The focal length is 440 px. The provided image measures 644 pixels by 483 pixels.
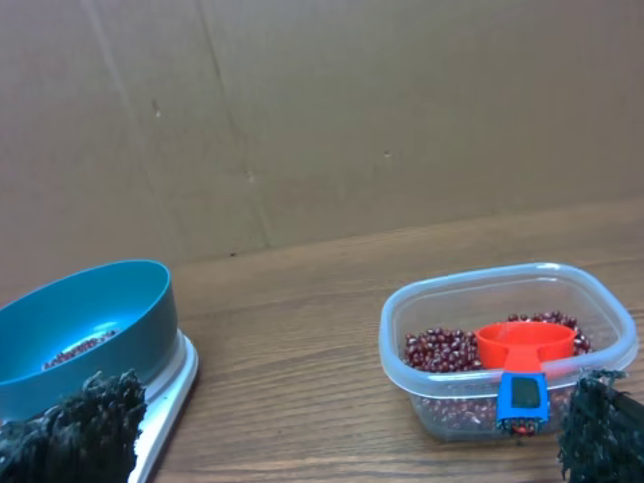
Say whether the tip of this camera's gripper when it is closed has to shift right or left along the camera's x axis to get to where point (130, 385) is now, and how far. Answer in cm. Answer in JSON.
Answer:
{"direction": "left", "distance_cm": 4.8}

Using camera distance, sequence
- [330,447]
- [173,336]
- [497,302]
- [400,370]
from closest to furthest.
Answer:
[400,370] < [330,447] < [497,302] < [173,336]

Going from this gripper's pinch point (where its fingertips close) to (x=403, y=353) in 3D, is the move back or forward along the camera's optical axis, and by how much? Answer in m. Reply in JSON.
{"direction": "forward", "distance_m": 0.233}

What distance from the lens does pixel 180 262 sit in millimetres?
692

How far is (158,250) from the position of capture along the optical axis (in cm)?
68.7

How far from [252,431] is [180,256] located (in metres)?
0.40

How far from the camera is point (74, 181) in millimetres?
654

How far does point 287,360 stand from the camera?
414mm

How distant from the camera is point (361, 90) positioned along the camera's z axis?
0.55 metres

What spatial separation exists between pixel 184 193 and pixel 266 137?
0.493 feet

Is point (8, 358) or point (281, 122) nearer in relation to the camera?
point (8, 358)

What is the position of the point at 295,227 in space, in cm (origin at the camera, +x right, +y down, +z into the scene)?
(-3.6, -2.1, 64.2)

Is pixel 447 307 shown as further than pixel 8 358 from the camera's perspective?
No

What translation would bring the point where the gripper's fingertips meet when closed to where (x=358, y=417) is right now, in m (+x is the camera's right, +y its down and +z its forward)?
(0.021, 0.100, 0.236)

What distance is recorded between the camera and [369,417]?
328mm

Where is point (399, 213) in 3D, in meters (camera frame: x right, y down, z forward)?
(0.110, -0.039, 0.612)

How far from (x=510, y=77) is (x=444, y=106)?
86 mm

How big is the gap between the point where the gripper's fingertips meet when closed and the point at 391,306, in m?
0.23

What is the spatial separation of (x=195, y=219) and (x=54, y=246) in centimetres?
23.7

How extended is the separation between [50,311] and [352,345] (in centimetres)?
28.7

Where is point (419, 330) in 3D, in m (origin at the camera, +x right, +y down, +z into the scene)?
(0.079, 0.072, 0.347)

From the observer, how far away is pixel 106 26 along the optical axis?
0.55m

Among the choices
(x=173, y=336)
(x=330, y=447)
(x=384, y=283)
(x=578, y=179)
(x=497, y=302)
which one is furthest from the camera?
(x=578, y=179)

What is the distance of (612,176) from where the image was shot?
0.55 m

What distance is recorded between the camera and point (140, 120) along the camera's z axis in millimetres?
601

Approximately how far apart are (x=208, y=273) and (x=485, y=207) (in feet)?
1.31

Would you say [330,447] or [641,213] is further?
[641,213]
